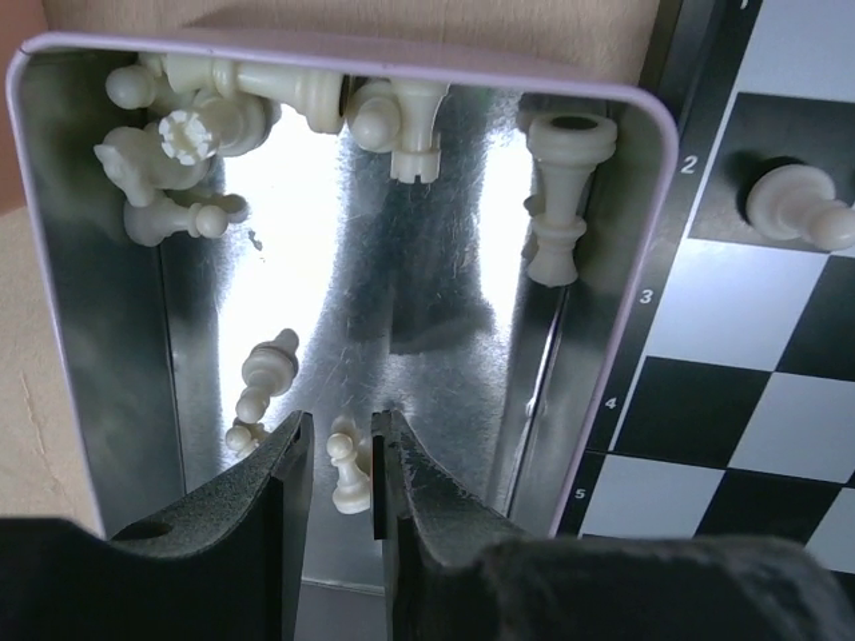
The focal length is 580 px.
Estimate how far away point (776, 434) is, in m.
0.151
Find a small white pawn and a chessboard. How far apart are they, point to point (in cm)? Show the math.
Small white pawn: pixel (270, 366), depth ≈ 17.6 cm
Chessboard: pixel (762, 434), depth ≈ 15.2 cm
Difference across the image ≈ 13.7 cm
Depth difference = 17.6 − 15.2 = 2.4 cm
Total distance = √(difference across the image² + depth difference²) = √(13.7² + 2.4²) = 13.9 cm
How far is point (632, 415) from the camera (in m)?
0.155
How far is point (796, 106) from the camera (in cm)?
11.5
